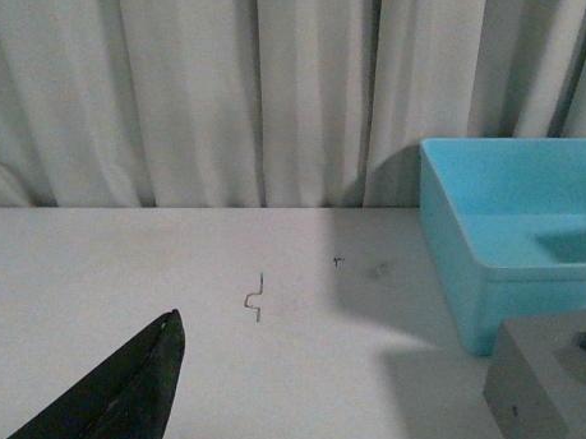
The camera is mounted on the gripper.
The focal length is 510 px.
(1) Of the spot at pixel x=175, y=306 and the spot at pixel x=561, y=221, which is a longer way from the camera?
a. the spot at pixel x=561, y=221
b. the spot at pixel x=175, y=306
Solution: a
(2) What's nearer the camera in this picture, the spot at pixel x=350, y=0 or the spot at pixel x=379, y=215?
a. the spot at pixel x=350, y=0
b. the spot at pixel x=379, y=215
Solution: a
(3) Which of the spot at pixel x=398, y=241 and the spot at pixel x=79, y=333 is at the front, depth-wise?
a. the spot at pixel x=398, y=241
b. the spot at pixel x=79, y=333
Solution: b
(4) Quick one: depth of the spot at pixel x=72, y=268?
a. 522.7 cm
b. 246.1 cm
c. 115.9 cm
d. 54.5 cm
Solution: d
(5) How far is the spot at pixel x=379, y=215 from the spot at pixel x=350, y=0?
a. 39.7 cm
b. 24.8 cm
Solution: b
